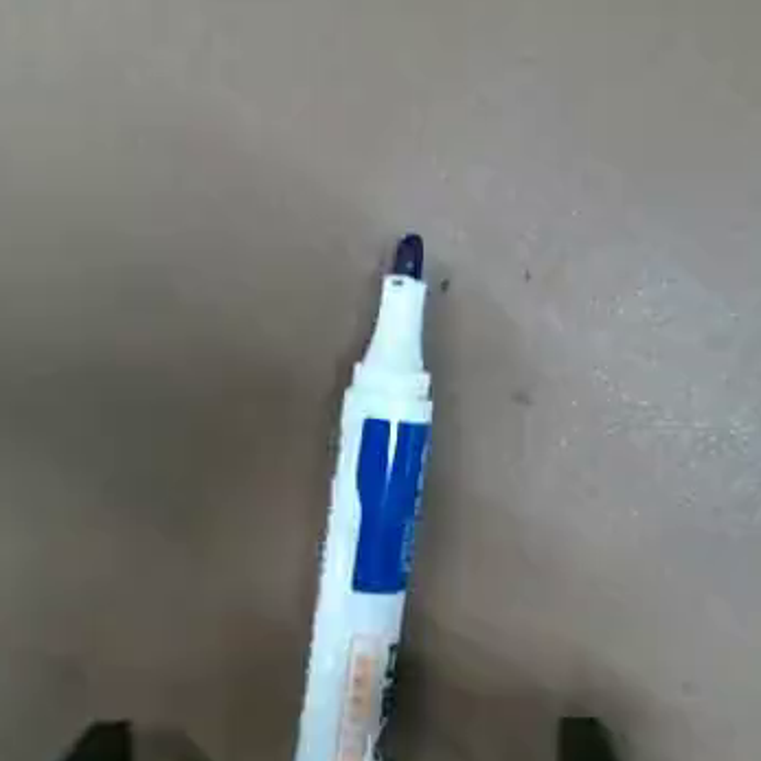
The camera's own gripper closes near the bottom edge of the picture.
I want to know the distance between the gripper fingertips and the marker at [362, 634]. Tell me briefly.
My estimate: 28 mm.

